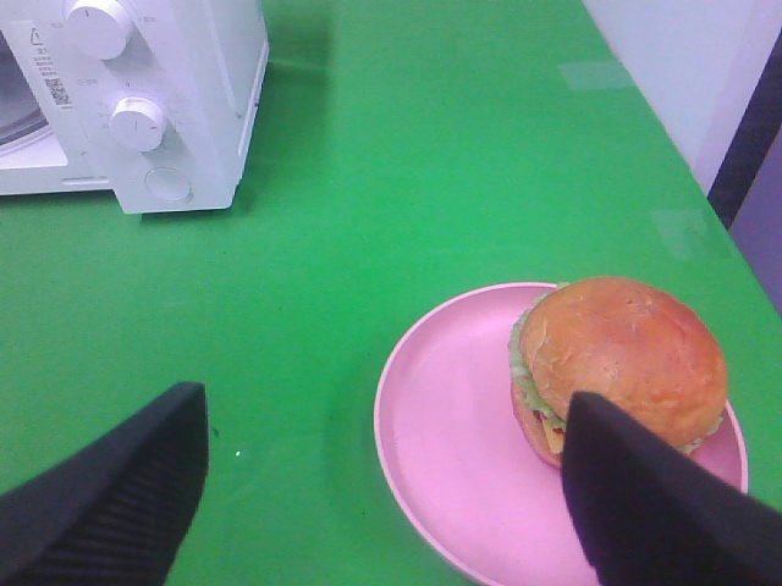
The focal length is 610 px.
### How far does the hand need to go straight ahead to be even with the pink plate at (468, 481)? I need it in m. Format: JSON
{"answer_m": 0.197}

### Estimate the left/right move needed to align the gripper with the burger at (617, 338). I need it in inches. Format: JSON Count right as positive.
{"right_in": 4.7}

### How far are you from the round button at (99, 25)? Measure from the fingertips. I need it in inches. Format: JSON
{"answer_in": 14.6}

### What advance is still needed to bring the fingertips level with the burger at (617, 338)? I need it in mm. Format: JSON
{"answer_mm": 178}

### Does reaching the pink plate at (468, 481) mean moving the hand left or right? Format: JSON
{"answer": "right"}

